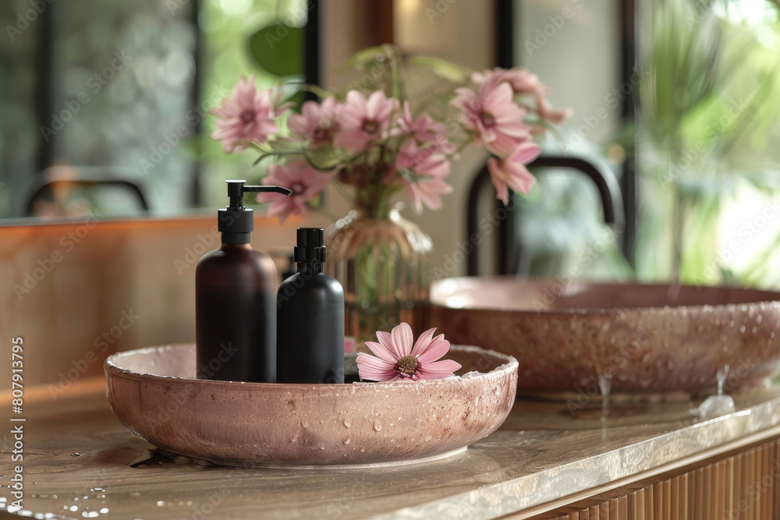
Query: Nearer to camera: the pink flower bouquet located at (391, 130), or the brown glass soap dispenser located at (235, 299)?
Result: The brown glass soap dispenser.
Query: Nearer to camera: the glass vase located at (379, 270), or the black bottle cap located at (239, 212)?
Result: The black bottle cap.
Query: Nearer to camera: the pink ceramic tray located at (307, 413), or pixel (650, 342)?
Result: The pink ceramic tray located at (307, 413).
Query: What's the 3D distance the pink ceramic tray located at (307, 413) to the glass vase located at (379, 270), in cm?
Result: About 37.4 cm.
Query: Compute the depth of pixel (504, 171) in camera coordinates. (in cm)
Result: About 138.3 cm.
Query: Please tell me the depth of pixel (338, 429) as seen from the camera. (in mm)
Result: About 1096 mm.
